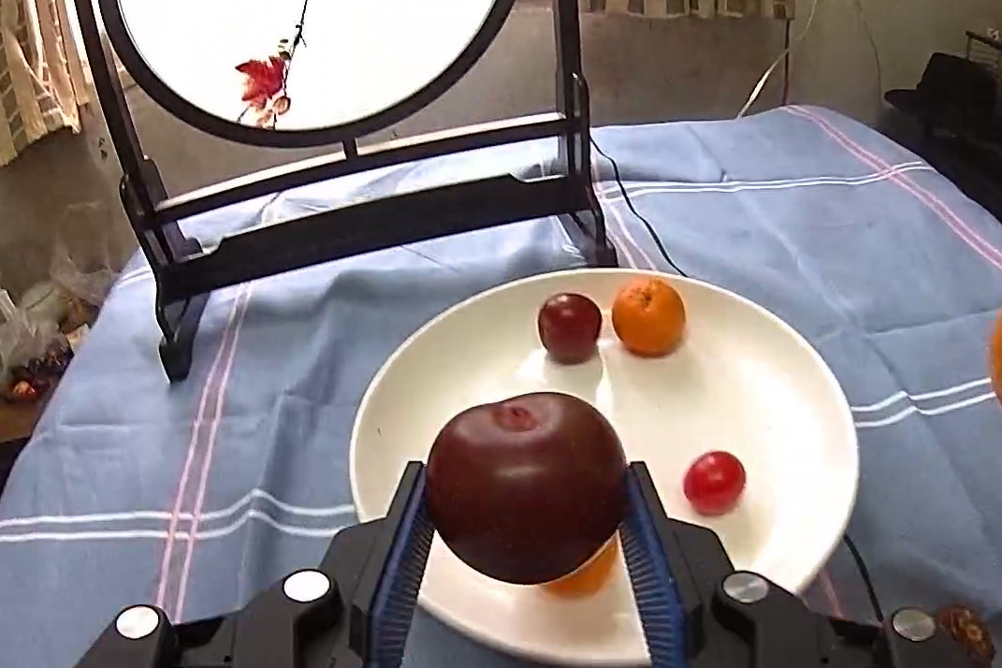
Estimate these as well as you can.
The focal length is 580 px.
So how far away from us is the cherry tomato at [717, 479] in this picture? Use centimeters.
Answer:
About 24.8 cm.
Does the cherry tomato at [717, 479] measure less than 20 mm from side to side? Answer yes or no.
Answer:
No.
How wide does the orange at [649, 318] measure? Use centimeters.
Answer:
About 4.5 cm.
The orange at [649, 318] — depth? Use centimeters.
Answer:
About 33.2 cm.
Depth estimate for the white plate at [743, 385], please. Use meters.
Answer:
About 0.321 m.
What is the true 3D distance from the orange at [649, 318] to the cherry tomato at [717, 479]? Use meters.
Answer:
About 0.114 m.
